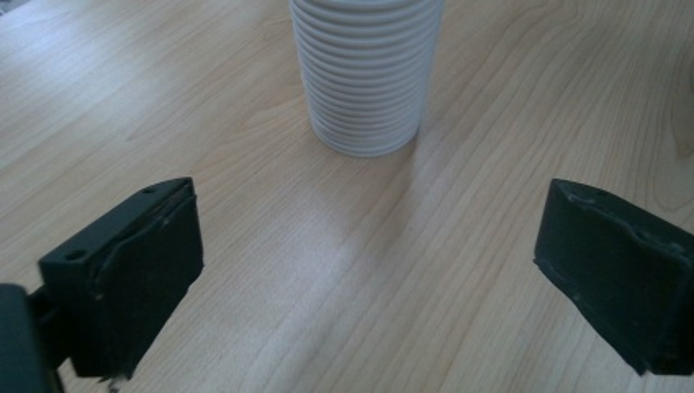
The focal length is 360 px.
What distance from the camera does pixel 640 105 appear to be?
0.231 meters

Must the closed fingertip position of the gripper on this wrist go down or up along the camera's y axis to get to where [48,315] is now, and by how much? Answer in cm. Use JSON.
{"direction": "down", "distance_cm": 1.8}

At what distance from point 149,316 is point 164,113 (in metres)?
0.207

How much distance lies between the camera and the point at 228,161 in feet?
0.725

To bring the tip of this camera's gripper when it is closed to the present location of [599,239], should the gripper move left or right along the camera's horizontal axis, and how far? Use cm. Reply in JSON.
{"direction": "right", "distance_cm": 3.5}

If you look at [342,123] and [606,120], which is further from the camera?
[606,120]

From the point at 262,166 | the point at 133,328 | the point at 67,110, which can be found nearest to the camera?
the point at 133,328

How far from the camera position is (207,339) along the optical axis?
0.555 feet

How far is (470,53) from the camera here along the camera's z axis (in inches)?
10.30

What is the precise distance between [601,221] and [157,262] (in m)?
0.087

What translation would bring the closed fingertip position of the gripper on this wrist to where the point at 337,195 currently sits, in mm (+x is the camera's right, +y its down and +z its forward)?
(-15, -3, 94)

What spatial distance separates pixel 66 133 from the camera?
0.238 meters

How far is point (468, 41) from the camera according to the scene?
268mm

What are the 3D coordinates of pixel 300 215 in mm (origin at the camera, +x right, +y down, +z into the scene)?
(-26, 10, 200)

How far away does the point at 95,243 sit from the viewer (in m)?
0.063

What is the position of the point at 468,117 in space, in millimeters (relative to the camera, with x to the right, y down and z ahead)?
(79, -52, 231)

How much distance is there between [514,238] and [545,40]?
171 mm

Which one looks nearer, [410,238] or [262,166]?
[410,238]

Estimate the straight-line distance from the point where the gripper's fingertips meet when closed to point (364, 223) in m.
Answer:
0.085

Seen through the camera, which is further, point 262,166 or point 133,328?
point 262,166

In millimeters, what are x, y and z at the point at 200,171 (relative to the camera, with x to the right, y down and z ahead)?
(-90, -16, 218)

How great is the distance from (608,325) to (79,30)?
39.0 cm

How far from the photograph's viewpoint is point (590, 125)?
0.736 feet

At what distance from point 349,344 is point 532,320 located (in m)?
0.088

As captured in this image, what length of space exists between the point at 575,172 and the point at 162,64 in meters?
0.294

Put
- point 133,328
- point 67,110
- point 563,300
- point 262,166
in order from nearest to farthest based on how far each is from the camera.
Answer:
point 133,328
point 563,300
point 262,166
point 67,110

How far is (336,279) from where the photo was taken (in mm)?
181
